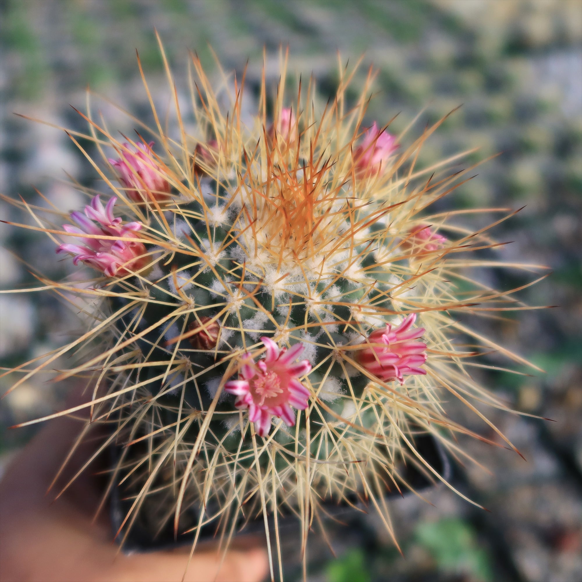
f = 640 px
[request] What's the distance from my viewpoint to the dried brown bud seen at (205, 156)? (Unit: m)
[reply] 0.143
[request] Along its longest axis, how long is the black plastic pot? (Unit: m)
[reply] 0.081
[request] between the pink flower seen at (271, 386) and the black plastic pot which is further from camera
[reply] black plastic pot
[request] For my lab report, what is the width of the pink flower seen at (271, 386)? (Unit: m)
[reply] 0.017
